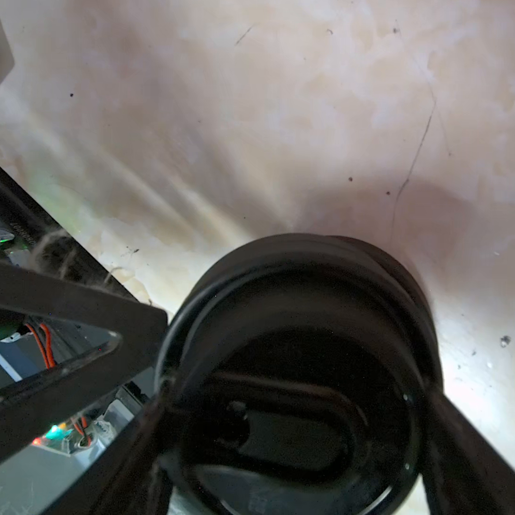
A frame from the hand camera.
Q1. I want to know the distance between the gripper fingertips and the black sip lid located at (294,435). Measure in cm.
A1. 1.2 cm.

